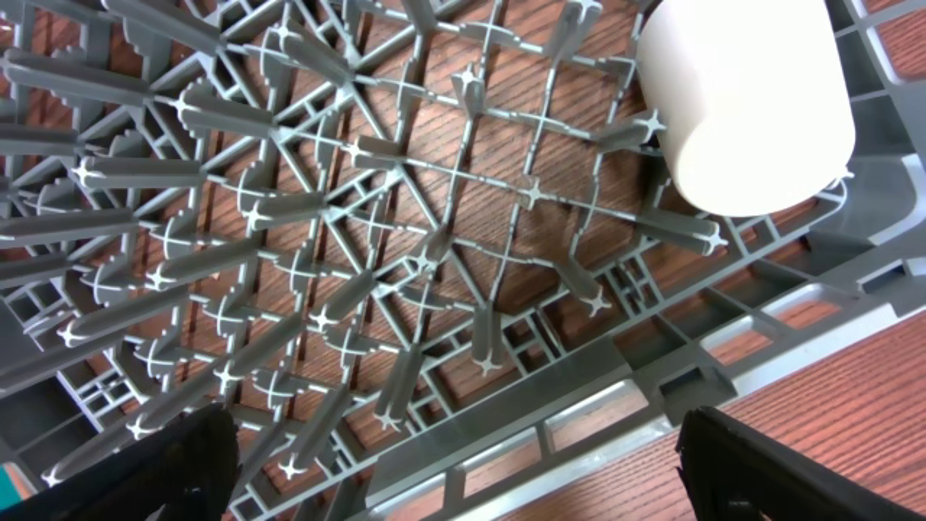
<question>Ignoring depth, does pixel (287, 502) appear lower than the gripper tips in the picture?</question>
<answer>Yes.</answer>
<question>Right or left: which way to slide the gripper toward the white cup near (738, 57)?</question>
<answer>Right, judging by the image.</answer>
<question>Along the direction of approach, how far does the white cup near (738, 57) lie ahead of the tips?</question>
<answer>Estimated 10.9 cm.</answer>
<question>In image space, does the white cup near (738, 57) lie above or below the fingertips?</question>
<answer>The white cup near (738, 57) appears above the fingertips in the camera image.</answer>
